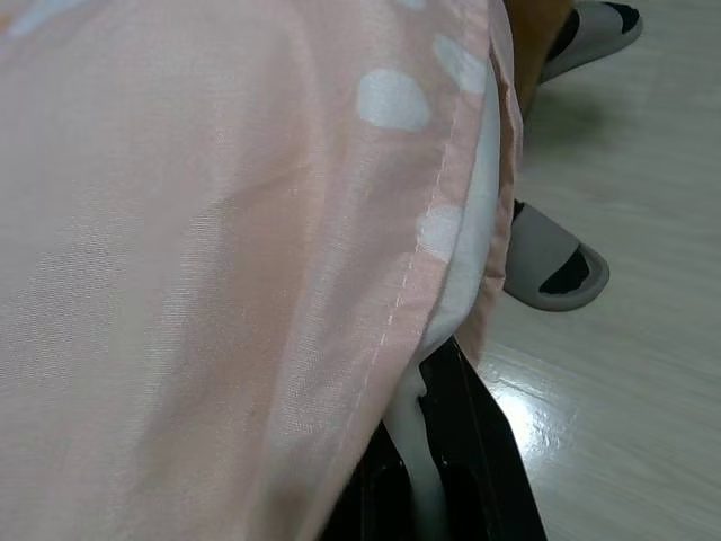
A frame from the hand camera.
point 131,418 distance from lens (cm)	7.7
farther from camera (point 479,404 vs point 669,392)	point 669,392
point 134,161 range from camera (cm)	9.7
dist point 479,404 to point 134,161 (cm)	8.4
